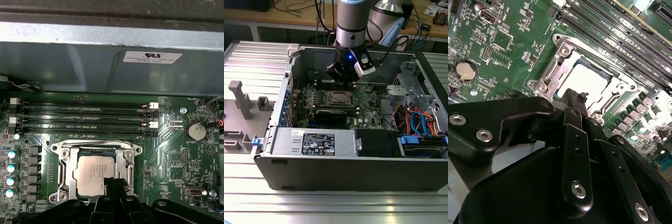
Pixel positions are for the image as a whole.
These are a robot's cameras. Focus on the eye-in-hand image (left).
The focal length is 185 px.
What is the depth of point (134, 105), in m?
0.210
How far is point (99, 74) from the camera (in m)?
0.143
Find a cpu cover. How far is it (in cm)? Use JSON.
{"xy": [94, 149], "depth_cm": 20.6}
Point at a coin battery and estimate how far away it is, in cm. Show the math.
Location: (194, 131)
Edge pixels: (184, 131), (206, 131)
Size in pixels = 206 − 184 = 22 px
Physical size ≈ 2.4 cm
Depth = focal length × physical size / size in pixels = 185 × 2.4 / 22 = 20.2 cm
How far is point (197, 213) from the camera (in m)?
0.096
